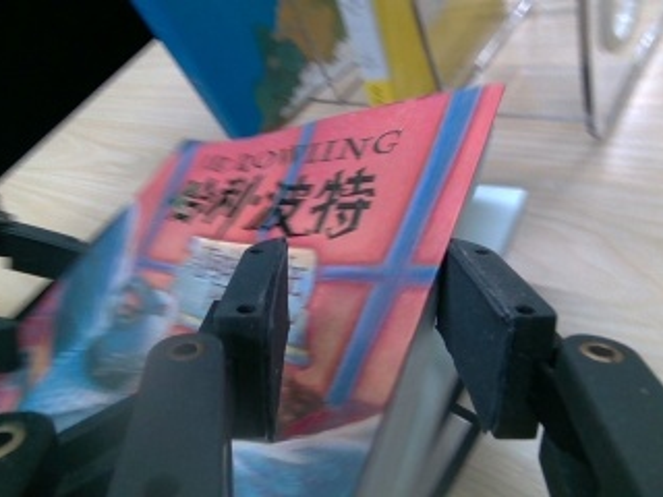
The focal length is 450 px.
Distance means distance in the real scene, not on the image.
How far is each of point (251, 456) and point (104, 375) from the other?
0.083 metres

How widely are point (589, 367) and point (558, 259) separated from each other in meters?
0.124

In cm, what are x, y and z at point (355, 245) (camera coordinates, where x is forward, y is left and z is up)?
(11.4, -0.6, 0.1)

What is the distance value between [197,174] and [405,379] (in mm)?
150

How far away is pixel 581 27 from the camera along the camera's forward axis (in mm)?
153

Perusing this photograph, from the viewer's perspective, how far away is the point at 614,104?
0.212 metres

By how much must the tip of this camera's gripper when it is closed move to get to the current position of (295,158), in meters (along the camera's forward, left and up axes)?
(0.059, 0.021, 0.041)

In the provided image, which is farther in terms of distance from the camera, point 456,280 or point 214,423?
point 456,280

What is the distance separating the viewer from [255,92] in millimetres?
291

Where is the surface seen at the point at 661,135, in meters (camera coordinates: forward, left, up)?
(0.192, -0.140, 0.048)

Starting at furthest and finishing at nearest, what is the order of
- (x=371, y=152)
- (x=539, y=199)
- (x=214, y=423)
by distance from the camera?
1. (x=539, y=199)
2. (x=371, y=152)
3. (x=214, y=423)

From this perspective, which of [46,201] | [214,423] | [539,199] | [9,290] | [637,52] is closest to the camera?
[214,423]

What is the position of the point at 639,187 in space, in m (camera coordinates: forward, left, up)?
(0.181, -0.123, 0.024)

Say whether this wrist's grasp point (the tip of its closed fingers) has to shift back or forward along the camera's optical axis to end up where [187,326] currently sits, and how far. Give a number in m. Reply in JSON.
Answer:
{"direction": "forward", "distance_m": 0.029}

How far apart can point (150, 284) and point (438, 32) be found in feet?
0.628

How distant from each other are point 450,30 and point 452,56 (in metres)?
0.015

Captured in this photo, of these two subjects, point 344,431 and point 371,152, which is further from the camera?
point 371,152

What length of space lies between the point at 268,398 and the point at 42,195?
41.2 centimetres

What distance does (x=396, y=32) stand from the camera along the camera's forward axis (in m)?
0.211

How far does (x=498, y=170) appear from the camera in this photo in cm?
21.3

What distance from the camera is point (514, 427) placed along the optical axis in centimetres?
7.7

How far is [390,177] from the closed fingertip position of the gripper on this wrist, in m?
0.032

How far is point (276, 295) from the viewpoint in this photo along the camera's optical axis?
0.271ft

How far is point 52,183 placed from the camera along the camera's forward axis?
0.403 metres

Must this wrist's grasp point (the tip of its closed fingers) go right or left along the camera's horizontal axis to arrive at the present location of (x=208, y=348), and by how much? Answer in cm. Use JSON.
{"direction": "left", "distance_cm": 2.5}

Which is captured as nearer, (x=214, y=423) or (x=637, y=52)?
(x=214, y=423)

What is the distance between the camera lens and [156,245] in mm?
183
